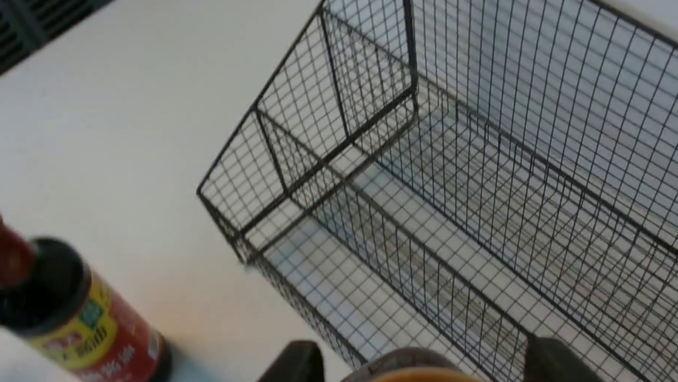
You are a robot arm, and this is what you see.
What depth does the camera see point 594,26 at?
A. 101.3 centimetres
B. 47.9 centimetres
B
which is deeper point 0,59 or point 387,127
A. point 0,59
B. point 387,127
A
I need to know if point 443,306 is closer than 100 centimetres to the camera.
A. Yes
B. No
A
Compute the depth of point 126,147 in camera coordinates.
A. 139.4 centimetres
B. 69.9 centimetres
B
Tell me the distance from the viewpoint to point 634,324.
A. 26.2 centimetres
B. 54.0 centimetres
B
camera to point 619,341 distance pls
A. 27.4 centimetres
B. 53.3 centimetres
B
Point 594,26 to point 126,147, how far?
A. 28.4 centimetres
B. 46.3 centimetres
B
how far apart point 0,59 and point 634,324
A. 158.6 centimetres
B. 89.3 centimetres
B
